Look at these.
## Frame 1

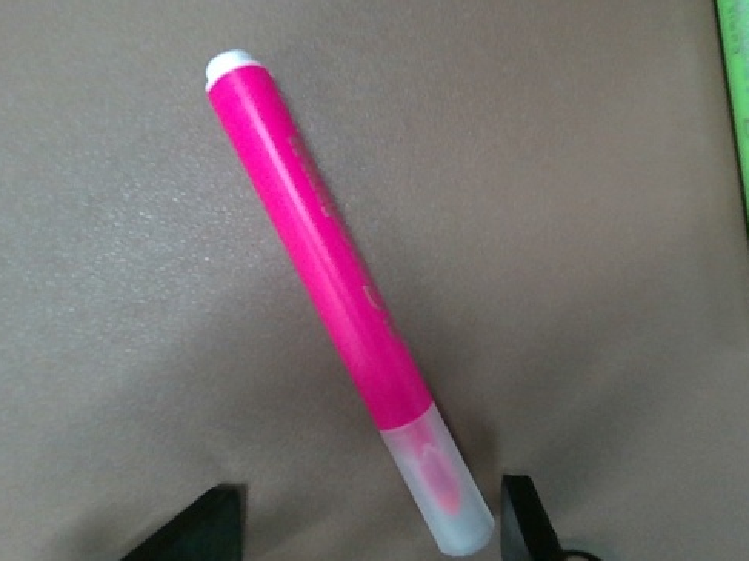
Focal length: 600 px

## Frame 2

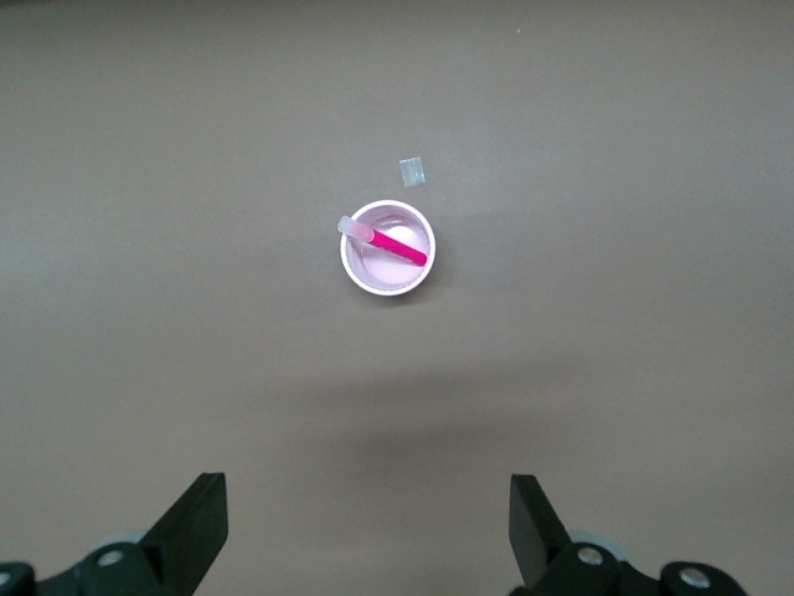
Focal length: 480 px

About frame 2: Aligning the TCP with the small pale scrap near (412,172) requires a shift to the right.
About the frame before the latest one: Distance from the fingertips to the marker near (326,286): 6.7 cm.
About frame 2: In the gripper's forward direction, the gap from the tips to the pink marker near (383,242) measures 31.5 cm.
